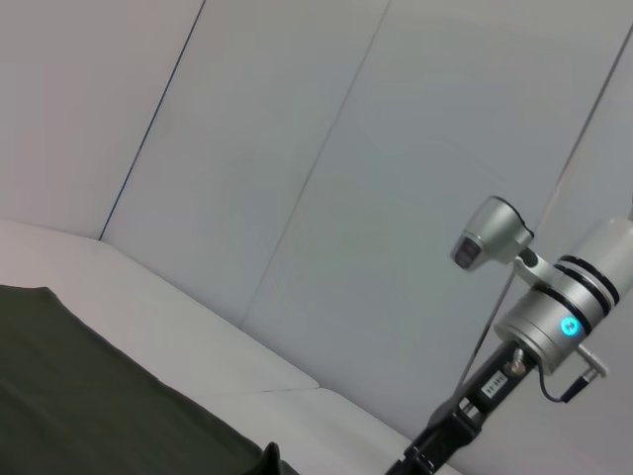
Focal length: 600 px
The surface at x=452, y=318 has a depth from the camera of 88.1 cm.
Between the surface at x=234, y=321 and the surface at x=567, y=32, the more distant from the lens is the surface at x=234, y=321.
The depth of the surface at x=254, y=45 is 112.2 cm.
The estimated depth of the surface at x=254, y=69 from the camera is 111.4 cm.
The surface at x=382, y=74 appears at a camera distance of 100.2 cm.
